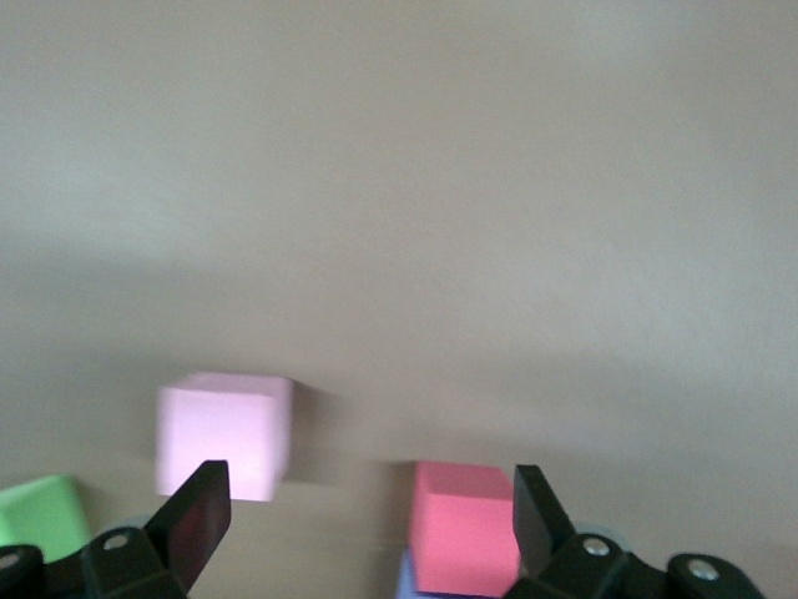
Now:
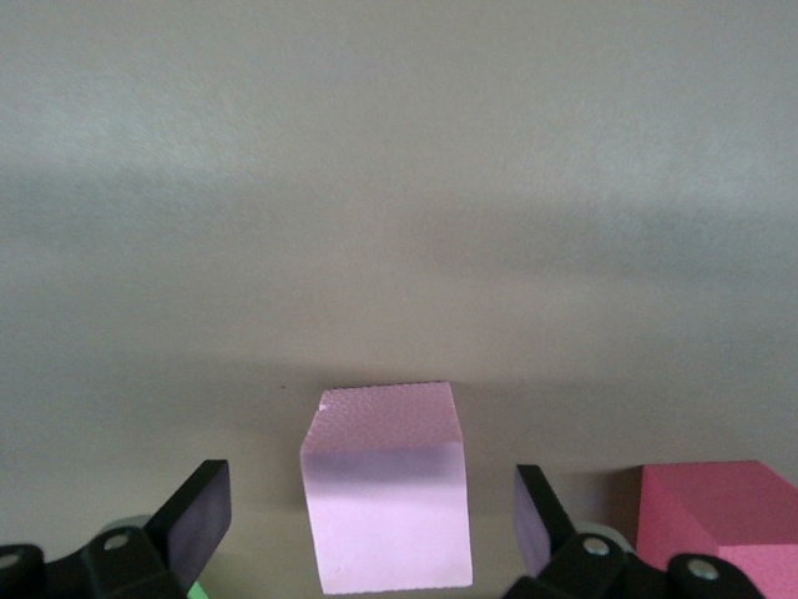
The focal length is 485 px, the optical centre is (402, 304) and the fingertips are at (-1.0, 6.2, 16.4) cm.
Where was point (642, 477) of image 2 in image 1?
[417, 468]
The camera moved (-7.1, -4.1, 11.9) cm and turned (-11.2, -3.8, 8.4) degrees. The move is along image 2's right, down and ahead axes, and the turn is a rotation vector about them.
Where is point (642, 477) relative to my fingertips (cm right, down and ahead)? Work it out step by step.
In image 1: (417, 468)
Lens distortion: small
Corrected for the turn = (417, 468) rotated by (11.2, 3.8, -8.4) degrees = (464, 363)
Shift in x = 464 - 642 = -178 px
Pixels from centre = 464 - 402 = 62 px
Depth = (focal length * move right - pixels from centre * move ahead) / shift = (485 * (-7.1) - 62 * 11.9) / (-178) = (-3443.5 - 737.8) / (-178) = -4181.3 / (-178) = 23.5 cm
Right of the camera: about 11.8 cm
Down from the camera: about 8.4 cm
From the fingertips = (right, down, depth) - fingertips = (11.8, 8.4, 23.5) - (-1.0, 6.2, 16.4) = (12.8, 2.2, 7.1) cm
Between the fingers? no
